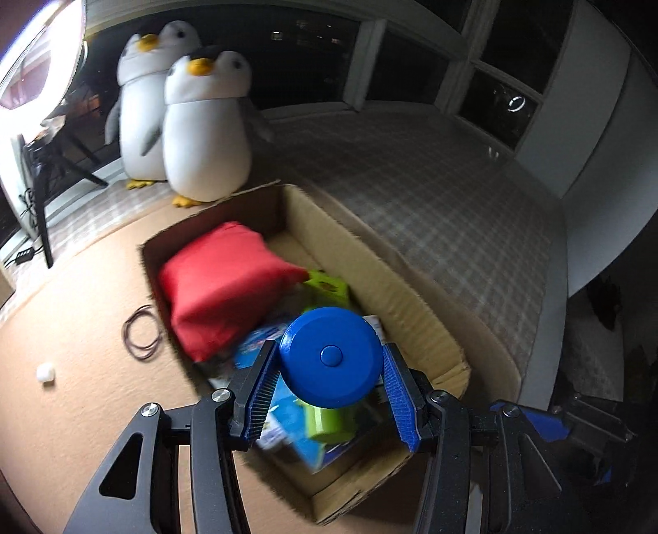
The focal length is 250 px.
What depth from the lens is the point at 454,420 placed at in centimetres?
6.4

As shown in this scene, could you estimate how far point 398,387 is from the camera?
0.291ft

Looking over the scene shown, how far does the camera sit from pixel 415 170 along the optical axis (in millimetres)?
478

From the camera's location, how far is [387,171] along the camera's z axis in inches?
17.54

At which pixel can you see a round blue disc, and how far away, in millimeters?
[325, 329], 112 millimeters

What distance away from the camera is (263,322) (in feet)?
0.60

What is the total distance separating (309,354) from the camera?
0.354 ft

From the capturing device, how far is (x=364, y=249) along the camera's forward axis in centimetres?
21.9

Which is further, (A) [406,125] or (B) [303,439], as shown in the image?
(A) [406,125]

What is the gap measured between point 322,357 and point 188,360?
0.11 metres

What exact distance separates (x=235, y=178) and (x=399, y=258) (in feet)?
0.76

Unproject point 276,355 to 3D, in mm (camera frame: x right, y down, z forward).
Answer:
(-25, 34, 111)

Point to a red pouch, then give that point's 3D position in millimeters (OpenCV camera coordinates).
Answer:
[222,288], at (-74, 6, 164)

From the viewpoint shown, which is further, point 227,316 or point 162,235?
point 162,235

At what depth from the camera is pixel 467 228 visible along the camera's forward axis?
393mm

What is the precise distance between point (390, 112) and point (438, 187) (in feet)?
1.65

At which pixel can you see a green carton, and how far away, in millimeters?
(329, 284), 227 millimeters

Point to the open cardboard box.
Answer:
(370, 263)

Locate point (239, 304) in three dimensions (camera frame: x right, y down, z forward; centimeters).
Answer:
(-6.3, 1.7, 16.8)

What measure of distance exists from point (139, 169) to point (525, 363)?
635 millimetres

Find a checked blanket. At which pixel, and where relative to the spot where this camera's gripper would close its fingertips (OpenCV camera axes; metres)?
(432, 185), offset (0.203, -0.224, 0.323)
